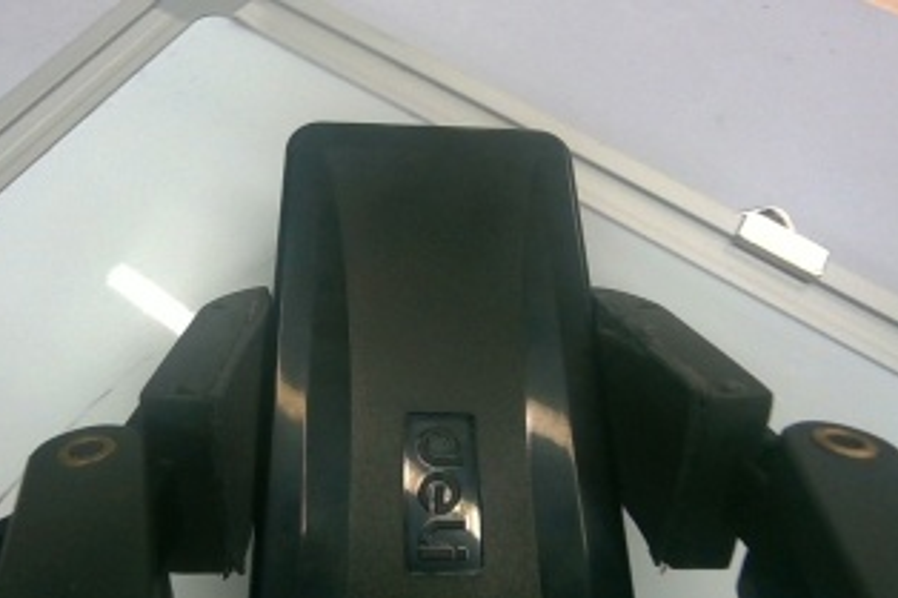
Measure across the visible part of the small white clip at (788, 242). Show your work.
Real size ≈ 2.0 cm
Edges: (744, 215), (824, 265)
Apparent size = √((824 - 744)² + (265 - 215)²) = 94 px
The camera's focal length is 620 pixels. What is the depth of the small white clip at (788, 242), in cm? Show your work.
Depth = focal length · real size / apparent size = 620 · 2.0 / 94 = 13.2 cm
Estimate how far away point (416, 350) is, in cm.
8.3
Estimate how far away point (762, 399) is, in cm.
6.7
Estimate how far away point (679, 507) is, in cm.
7.2
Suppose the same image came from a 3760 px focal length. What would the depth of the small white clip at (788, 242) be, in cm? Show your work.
Depth = focal length · real size / apparent size = 3760 · 2.0 / 94 = 80.0 cm
